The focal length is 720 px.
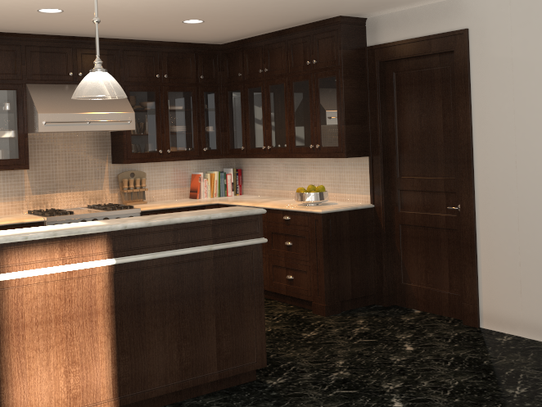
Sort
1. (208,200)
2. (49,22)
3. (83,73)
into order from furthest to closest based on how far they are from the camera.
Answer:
(208,200) → (83,73) → (49,22)

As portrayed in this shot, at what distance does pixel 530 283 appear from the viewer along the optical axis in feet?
17.4

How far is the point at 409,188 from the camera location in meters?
6.28

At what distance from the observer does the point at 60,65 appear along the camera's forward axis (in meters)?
6.84

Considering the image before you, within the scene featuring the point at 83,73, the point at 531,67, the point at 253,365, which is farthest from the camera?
the point at 83,73

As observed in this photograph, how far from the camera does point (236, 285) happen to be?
4518 mm

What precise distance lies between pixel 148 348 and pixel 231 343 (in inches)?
21.9

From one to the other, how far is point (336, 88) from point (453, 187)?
1.36 m

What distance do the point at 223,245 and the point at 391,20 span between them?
2.86 meters

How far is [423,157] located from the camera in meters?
6.13

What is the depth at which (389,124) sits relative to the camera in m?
6.40

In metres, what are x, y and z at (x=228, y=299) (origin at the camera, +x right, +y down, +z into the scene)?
(-0.26, 0.58, 4.49)

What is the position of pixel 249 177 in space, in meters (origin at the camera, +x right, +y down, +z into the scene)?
(-0.24, -0.30, 8.15)

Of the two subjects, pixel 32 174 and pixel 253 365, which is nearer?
pixel 253 365

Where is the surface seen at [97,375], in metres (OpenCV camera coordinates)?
(-0.94, 0.92, 4.02)

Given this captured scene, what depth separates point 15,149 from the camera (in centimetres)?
664

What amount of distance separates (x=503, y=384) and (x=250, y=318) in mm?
1579

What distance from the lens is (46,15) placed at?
5.76m

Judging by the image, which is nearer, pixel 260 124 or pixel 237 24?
pixel 237 24

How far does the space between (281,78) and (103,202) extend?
2230 mm

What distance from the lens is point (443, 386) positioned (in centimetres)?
444

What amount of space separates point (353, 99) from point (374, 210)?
3.34 feet
